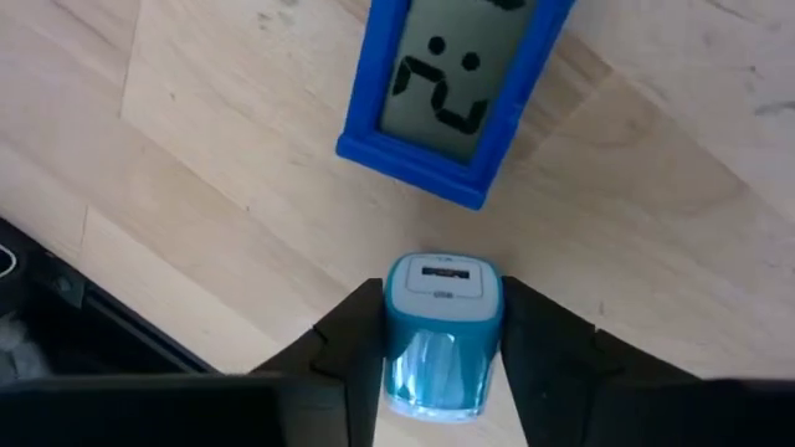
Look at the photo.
Operator: 1.5 cm of clearance, enough for the teal charger located at (442, 335)?
Robot: No.
Operator: What distance separates the teal charger located at (442, 335) from the camera? No need to be exact.
Robot: I'd say 9 cm.
Operator: Please estimate the real-world length of the teal charger located at (442, 335), taking its longest visible dimension. No need to be exact.
Robot: Roughly 4 cm at its longest.
